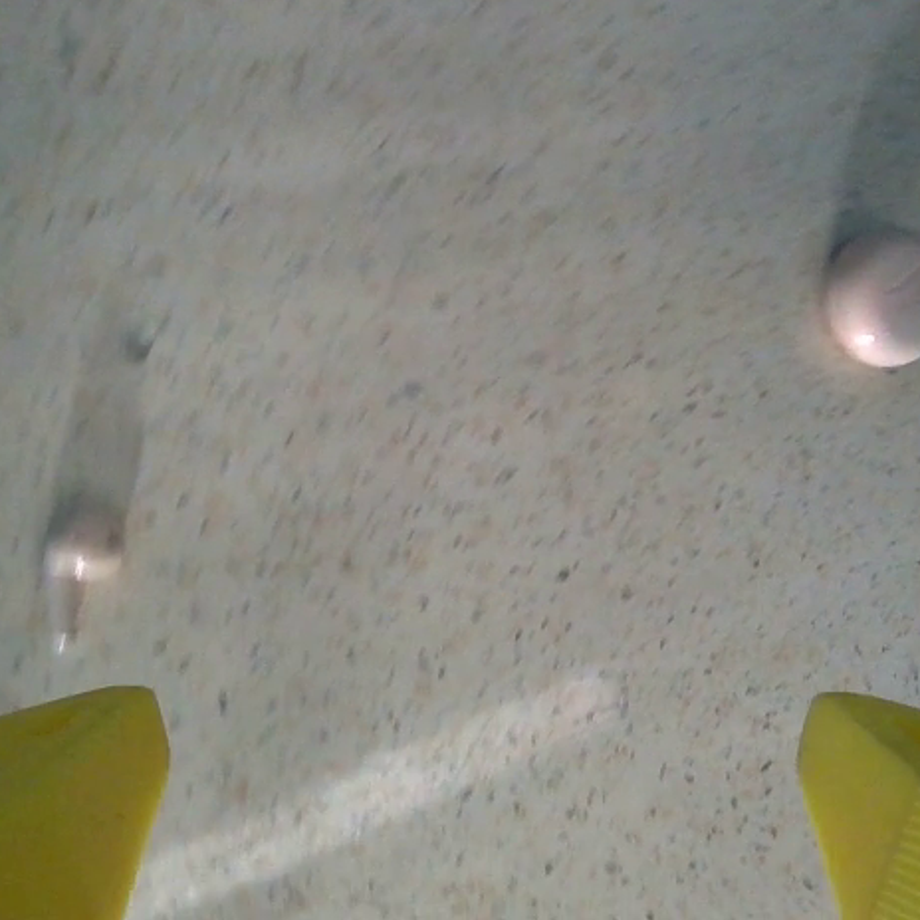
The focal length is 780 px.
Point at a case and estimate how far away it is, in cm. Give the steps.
Location: (887, 298)
Endpoints: (885, 227), (885, 367)
Size in the image = 367 - 227 = 140 px
Actual size ≈ 5.0 cm
Depth = focal length × actual size / size in the image = 780 × 5.0 / 140 = 27.9 cm
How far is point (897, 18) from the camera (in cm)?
29.3
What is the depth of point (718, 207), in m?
0.260
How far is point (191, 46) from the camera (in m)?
0.194
